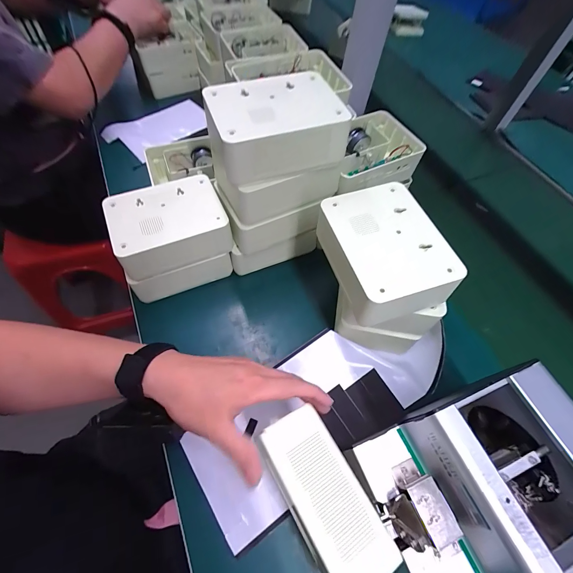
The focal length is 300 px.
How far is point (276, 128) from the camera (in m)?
0.304
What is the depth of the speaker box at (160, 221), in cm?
40.5
